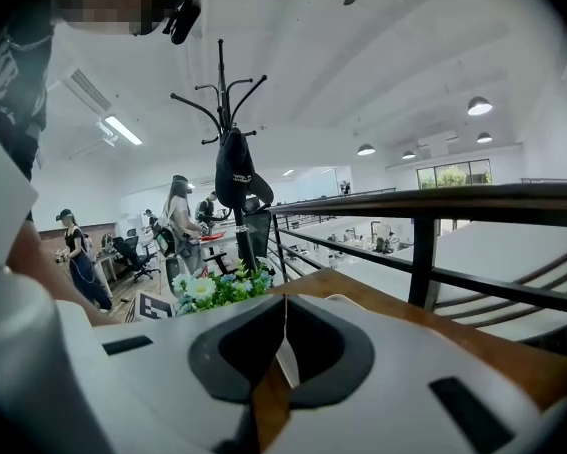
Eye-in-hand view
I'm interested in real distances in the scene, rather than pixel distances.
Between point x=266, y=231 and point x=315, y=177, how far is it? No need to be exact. The straight-line distance between point x=315, y=177 and point x=266, y=231 is 13 feet.
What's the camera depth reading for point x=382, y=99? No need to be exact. Measured from the camera, point x=382, y=99 is 9 feet away.
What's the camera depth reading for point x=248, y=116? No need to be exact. Relative to the camera, point x=248, y=116 sits at a depth of 10 feet.
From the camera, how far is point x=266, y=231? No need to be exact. The camera is separated from point x=266, y=231 by 4 feet.
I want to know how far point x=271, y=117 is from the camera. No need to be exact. Point x=271, y=117 lies at roughly 11 feet from the camera.
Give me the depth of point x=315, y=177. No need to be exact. Looking through the camera, point x=315, y=177 is about 16 feet away.
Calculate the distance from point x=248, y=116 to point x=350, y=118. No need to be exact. The distance separating point x=248, y=116 and point x=350, y=118 is roughly 9 feet.
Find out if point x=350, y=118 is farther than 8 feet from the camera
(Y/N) Y.
